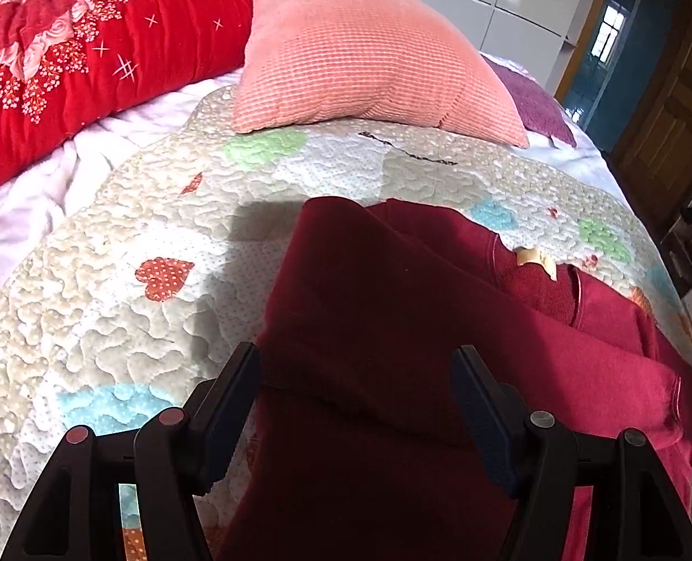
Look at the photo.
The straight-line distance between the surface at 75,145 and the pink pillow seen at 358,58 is 36.5 centimetres.
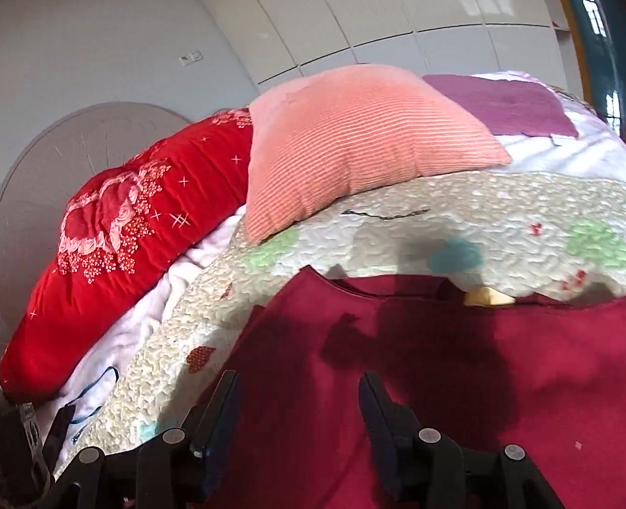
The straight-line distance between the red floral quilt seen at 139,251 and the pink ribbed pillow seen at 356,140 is 41.5 centimetres.
